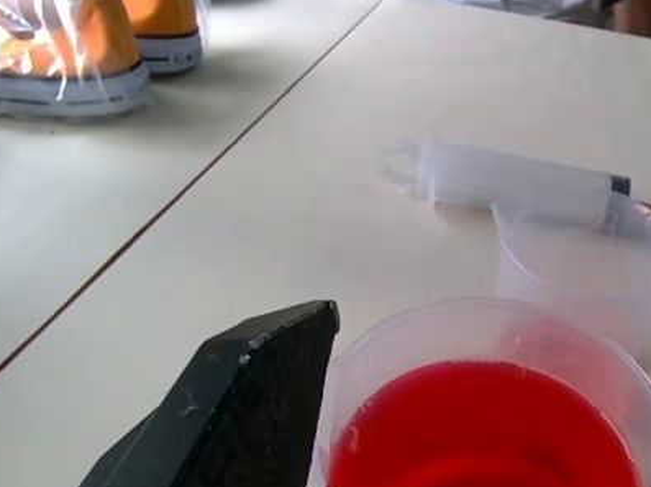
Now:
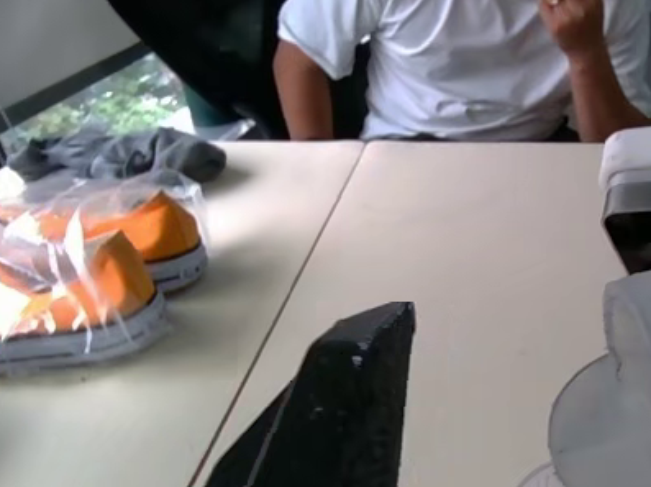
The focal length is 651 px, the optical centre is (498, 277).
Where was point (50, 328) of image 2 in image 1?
[25, 69]
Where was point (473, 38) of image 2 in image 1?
out of view
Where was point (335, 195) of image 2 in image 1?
[347, 29]
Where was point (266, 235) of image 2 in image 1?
[269, 48]
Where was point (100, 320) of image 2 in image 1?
[77, 71]
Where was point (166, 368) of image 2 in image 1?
[139, 136]
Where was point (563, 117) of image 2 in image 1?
[601, 26]
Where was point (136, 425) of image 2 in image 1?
[98, 177]
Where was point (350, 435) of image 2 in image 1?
on the gripper
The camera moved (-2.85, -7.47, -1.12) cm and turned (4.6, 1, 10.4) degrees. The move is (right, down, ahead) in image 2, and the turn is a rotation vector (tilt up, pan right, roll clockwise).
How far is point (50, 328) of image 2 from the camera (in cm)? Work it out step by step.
In image 1: (25, 69)
Lens distortion: too large to triangulate
Estimated depth ~ 40.5 cm
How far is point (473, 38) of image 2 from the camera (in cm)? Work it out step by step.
In image 1: out of view, so can't triangulate
Estimated depth ~ 96.3 cm
